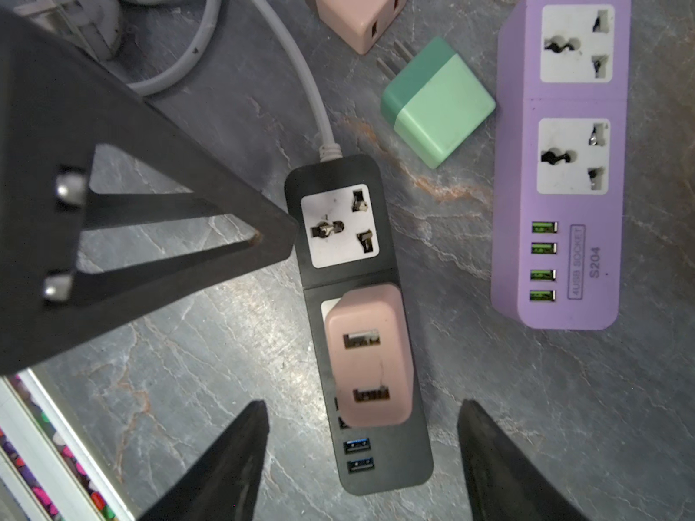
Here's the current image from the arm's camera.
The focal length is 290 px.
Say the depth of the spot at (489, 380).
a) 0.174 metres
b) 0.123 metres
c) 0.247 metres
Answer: a
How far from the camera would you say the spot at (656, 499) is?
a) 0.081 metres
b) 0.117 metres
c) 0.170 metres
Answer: c
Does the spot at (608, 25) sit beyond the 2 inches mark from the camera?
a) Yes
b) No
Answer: a
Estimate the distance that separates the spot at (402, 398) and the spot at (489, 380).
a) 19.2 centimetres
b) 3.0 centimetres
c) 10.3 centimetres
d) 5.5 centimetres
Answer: c
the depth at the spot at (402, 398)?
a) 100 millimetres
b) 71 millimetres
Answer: a
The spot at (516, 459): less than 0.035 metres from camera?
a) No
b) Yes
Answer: a
